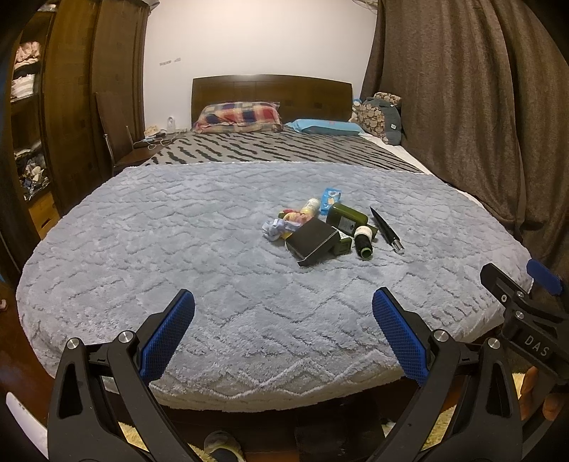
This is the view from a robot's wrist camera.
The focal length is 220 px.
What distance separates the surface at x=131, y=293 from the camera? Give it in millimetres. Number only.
266
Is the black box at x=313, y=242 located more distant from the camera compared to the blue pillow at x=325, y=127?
No
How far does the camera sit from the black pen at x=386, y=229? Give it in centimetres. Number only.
41.6
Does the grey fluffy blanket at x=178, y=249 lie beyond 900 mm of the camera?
No
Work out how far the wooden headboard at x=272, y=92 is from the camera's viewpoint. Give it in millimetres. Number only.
1640
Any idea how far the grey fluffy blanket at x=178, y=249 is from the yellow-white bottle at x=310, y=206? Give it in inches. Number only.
11.0
